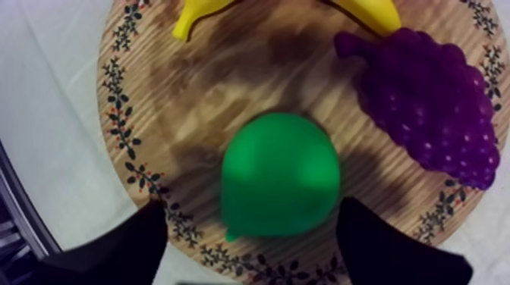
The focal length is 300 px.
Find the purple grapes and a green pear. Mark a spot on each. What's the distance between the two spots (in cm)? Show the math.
Purple grapes: pixel (432, 106), depth ~ 12.6 cm
Green pear: pixel (279, 174), depth ~ 13.4 cm
Gap across the image ~ 8.2 cm
Depth gap = 13.4 - 12.6 = 0.8 cm
Distance = sqrt(gap across the image**2 + depth gap**2) = sqrt(8.2**2 + 0.8**2) = 8.2 cm
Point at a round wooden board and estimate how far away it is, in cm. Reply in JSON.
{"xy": [121, 98], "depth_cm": 19.4}
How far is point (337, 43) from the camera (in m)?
0.147
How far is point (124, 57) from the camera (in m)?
0.192
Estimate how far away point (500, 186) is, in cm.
16.9
